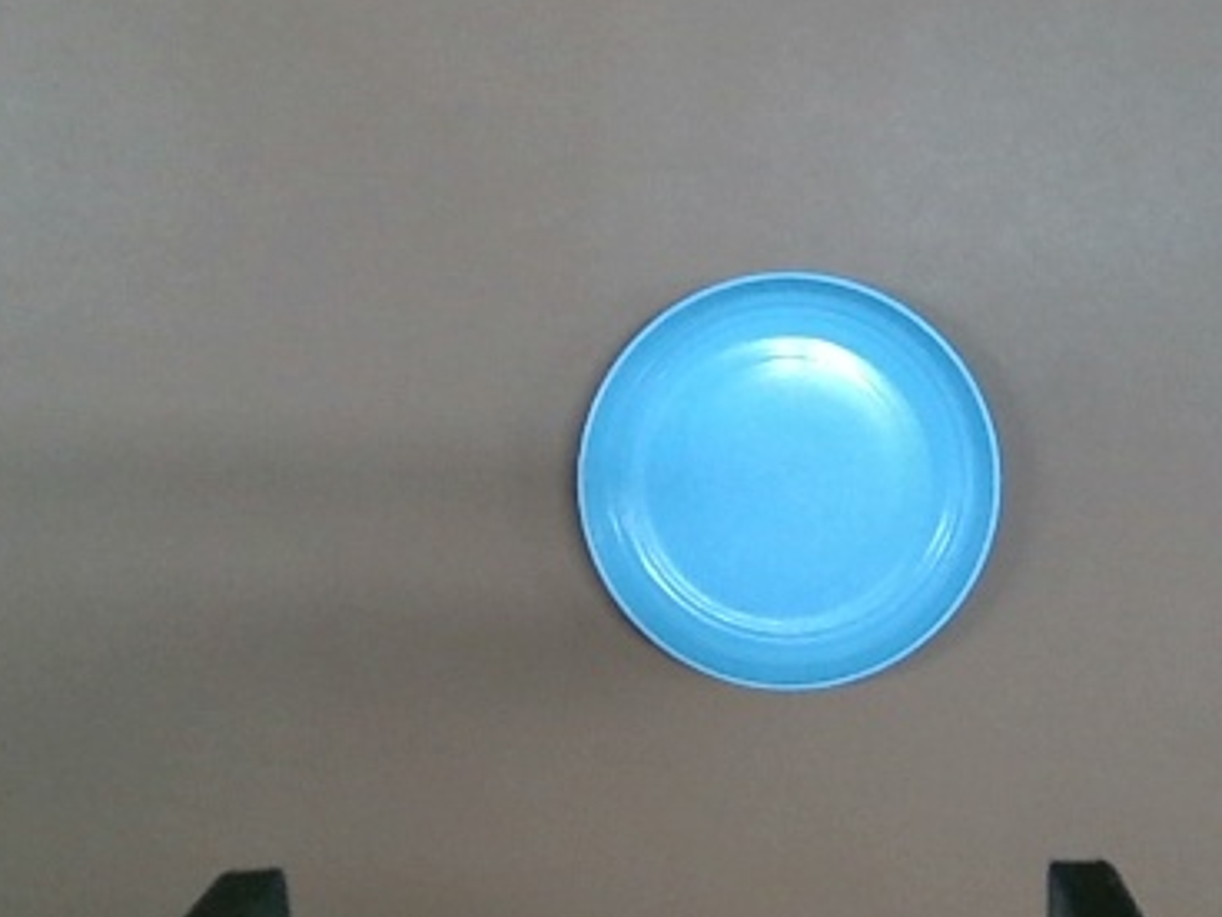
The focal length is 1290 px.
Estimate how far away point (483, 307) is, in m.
0.62
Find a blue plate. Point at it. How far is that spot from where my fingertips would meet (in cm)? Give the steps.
Where the fingertips would meet: at (672, 882), depth ≈ 16.4 cm
Blue plate: at (791, 460), depth ≈ 61.8 cm
Forward = object depth − fingertip depth = 61.8 − 16.4 = 45.4 cm
Right of the fingertips ≈ 2.7 cm
Down from the fingertips ≈ -3.8 cm
Distance = √(forward² + right² + down²) = √(45.4² + 2.7² + (-3.8)²) = 45.6 cm
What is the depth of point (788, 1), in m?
0.60
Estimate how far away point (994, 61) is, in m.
0.60
